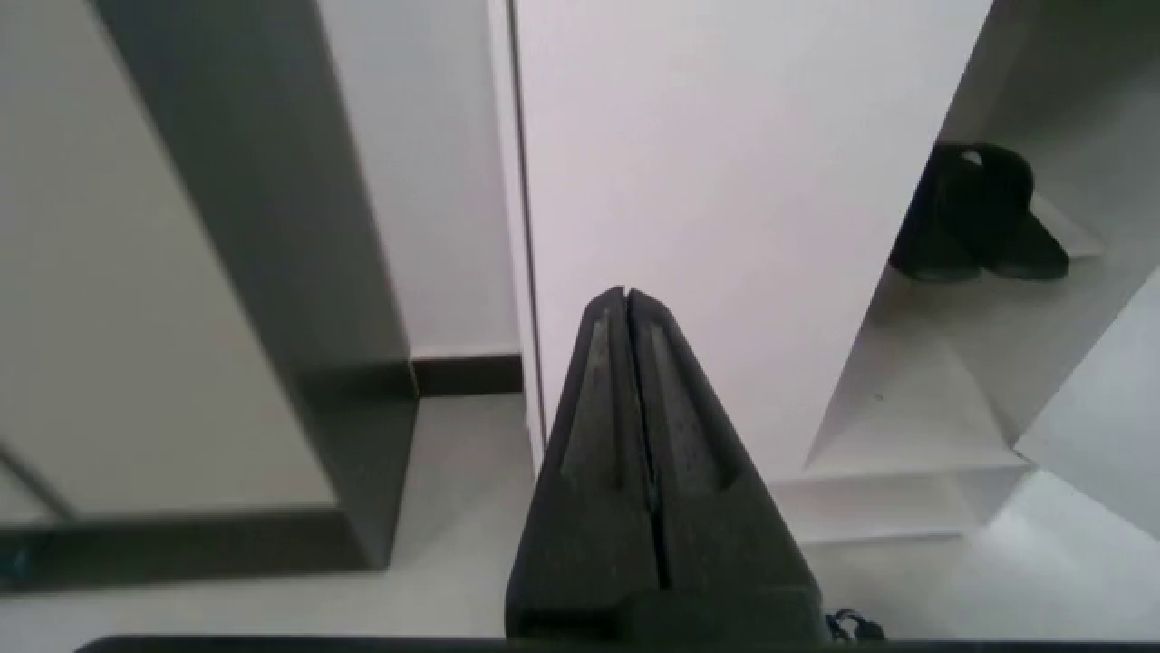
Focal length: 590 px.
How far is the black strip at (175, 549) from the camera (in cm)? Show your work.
True size ≈ 39.5 cm
Edge pixels: (25, 560), (355, 538)
Size in pixels = √((355 - 25)² + (560 - 538)²) = 331 px
Depth = focal length × true size / size in pixels = 590 × 39.5 / 331 = 70.4 cm
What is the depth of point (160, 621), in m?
0.662
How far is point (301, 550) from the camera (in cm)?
66.4
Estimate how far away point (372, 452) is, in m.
0.685
